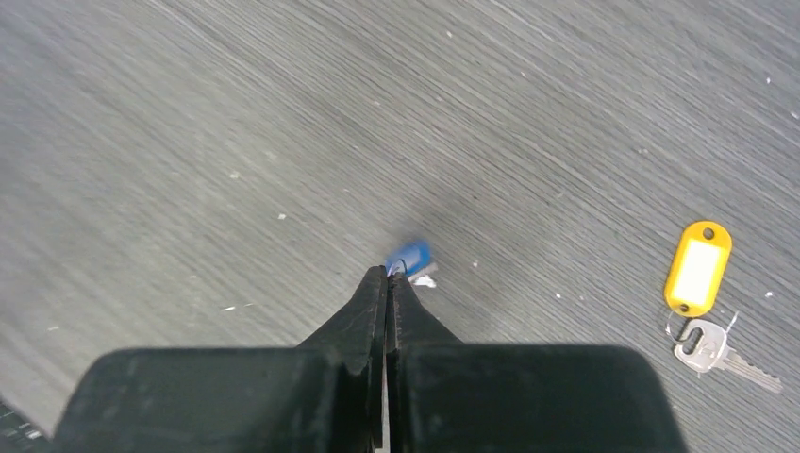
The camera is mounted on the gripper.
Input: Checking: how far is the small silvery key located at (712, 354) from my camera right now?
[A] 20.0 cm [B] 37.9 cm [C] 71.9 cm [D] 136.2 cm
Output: A
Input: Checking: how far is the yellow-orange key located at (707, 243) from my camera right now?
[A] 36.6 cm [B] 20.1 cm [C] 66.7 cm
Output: B
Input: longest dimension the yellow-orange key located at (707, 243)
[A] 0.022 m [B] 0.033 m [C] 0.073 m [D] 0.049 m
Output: D
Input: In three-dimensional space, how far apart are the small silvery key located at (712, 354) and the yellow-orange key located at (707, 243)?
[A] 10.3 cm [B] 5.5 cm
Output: B
